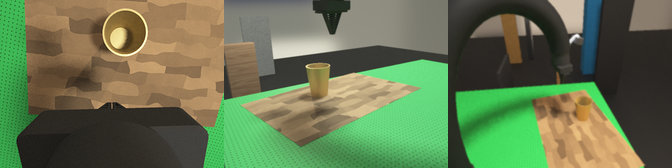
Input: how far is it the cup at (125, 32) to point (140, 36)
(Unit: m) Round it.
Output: approx. 0.07 m
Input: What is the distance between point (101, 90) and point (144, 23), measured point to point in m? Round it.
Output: approx. 0.19 m
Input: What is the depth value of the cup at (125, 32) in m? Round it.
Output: approx. 0.34 m
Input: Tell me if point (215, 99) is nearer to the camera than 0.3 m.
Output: no
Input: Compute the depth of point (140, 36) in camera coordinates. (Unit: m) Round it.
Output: approx. 0.27 m
